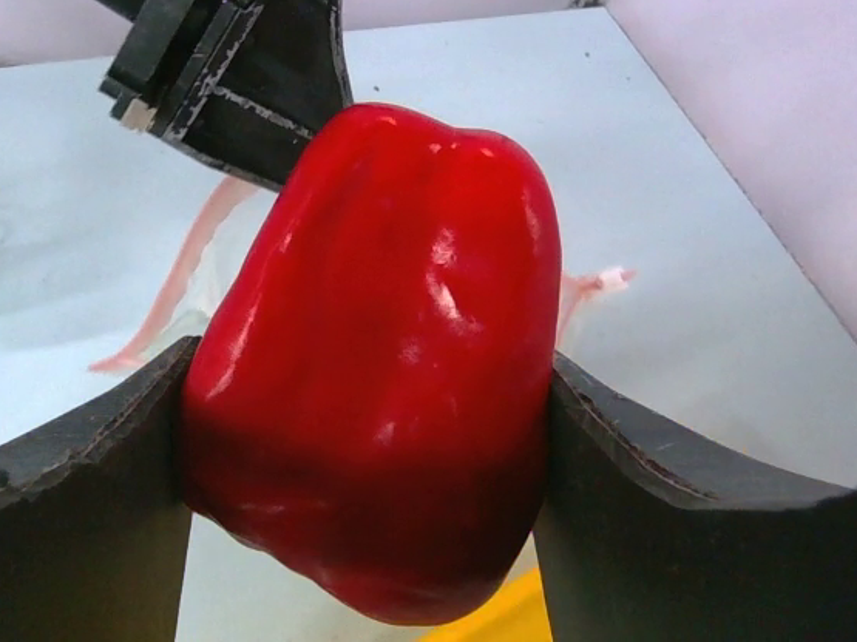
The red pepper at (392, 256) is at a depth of 0.11 metres.
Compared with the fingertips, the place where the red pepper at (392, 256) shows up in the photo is higher.
